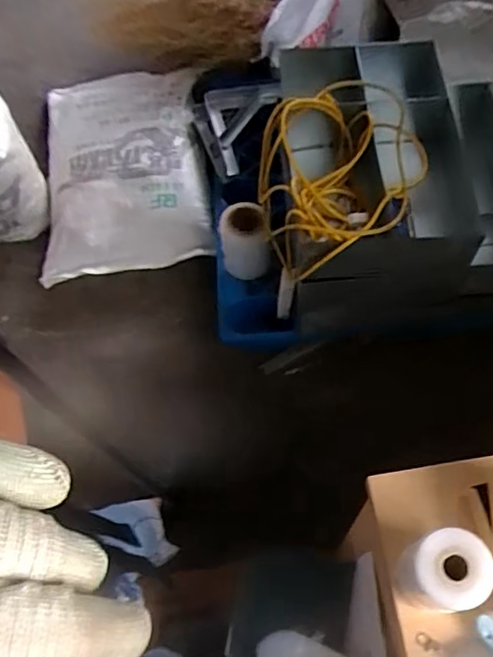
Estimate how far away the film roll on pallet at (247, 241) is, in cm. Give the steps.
Opposite edges: (238, 202), (251, 281)
Real span ≈ 20.6 cm
Apparent span = √((251 − 238)² + (281 − 202)²) = 80 px
Focal length ≈ 530 px
Depth = focal length × real span / apparent span = 530 × 20.6 / 80 = 136.5 cm
